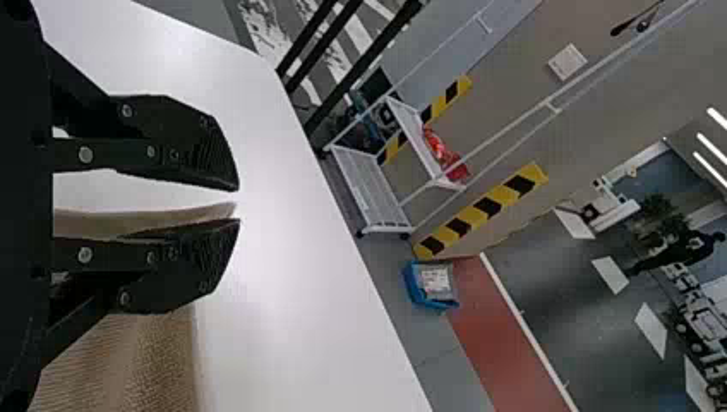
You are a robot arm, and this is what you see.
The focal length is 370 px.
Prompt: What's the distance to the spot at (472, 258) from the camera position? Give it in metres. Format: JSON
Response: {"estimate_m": 2.68}

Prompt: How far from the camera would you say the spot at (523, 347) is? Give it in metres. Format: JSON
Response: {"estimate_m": 2.39}

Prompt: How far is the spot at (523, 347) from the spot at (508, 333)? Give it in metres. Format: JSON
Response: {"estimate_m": 0.15}

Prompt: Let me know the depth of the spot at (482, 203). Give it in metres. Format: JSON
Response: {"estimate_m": 1.87}

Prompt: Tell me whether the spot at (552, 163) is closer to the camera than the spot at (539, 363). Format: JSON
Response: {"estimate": true}

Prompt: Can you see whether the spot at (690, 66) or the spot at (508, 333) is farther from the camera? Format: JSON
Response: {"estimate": "spot at (508, 333)"}

